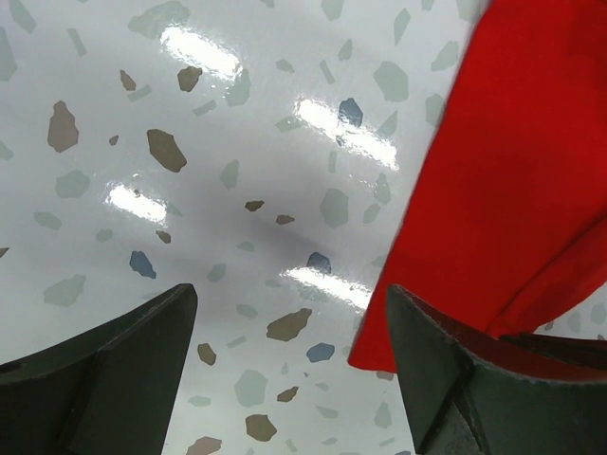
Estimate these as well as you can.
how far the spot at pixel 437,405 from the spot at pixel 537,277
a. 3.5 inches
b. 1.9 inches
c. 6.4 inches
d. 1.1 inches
c
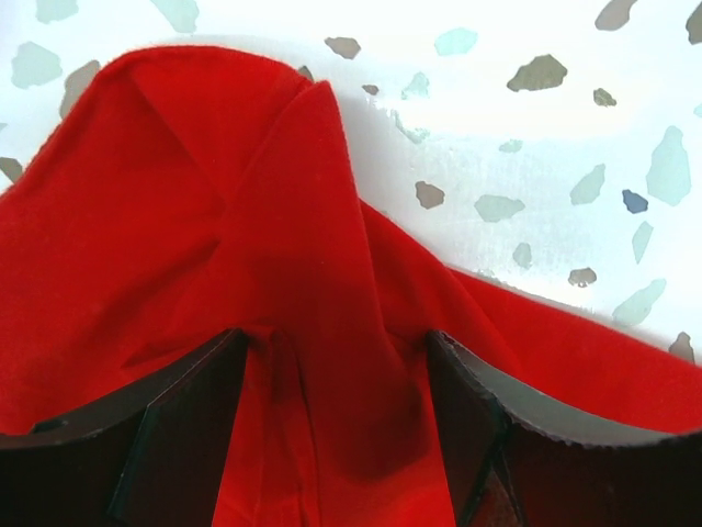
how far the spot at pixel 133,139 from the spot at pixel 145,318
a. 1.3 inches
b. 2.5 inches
b
